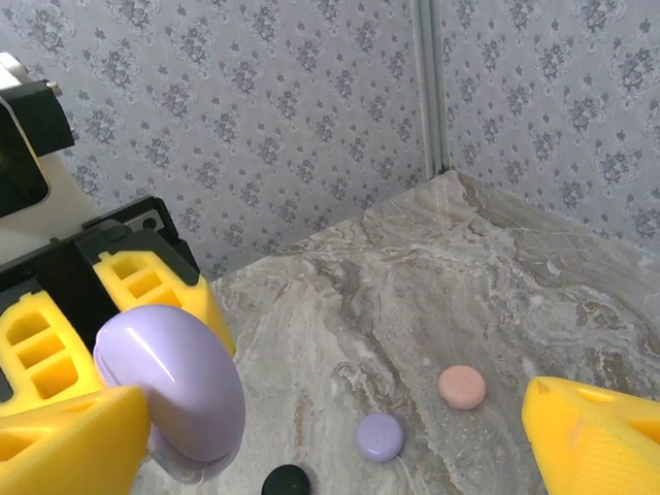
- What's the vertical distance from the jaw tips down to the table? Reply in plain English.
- The tool tip's height over the table is 332 millimetres.
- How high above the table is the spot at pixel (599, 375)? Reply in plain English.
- Measured up from the table, the spot at pixel (599, 375) is at 0 millimetres.
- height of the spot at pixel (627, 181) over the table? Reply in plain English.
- Measured up from the table, the spot at pixel (627, 181) is at 84 millimetres.
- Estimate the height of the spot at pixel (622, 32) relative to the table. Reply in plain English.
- Measured up from the table, the spot at pixel (622, 32) is at 268 millimetres.
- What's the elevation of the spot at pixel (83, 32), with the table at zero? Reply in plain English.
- Relative to the table, the height of the spot at pixel (83, 32) is 409 millimetres.
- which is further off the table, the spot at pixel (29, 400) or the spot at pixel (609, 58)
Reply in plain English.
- Of the spot at pixel (29, 400) and the spot at pixel (609, 58), the spot at pixel (29, 400) is higher.
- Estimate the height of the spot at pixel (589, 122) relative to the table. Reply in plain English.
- Measured up from the table, the spot at pixel (589, 122) is at 153 millimetres.
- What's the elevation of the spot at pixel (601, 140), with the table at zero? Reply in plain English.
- Measured up from the table, the spot at pixel (601, 140) is at 131 millimetres.
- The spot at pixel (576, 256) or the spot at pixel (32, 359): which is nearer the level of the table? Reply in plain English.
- Of the spot at pixel (576, 256) and the spot at pixel (32, 359), the spot at pixel (576, 256) is lower.
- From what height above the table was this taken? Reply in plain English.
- The lens's height over the table is 413 millimetres.
